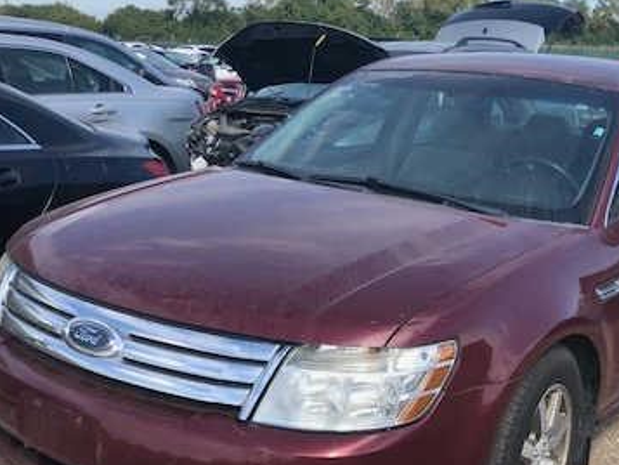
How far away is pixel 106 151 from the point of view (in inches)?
197

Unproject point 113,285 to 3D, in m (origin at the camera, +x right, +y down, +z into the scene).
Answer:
(-0.57, 0.16, 2.77)

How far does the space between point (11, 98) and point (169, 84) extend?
4.99m

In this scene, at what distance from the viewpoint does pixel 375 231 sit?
307 cm

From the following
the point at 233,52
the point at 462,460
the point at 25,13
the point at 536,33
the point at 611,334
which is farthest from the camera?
the point at 25,13

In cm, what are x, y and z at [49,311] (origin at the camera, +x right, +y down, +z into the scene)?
(-80, 24, 291)

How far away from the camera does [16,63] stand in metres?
7.35

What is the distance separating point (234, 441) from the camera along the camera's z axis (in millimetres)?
2438

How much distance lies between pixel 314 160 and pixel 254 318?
5.02ft

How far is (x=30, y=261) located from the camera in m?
3.11

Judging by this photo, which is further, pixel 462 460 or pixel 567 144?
pixel 567 144

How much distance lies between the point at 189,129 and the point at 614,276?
539 centimetres

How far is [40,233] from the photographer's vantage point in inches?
130

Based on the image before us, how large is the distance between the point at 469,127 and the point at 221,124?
3.71 metres

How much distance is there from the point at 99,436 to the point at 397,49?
24.4 feet

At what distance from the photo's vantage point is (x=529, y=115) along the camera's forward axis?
3784 millimetres

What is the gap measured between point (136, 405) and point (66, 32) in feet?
24.3

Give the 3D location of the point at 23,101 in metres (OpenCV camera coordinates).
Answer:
(-1.42, -0.65, 4.74)

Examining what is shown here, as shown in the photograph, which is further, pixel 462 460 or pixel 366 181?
pixel 366 181

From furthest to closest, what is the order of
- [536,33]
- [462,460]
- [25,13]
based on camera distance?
[25,13]
[536,33]
[462,460]

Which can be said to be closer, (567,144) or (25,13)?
(567,144)

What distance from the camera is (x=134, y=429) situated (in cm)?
254

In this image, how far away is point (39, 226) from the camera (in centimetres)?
341
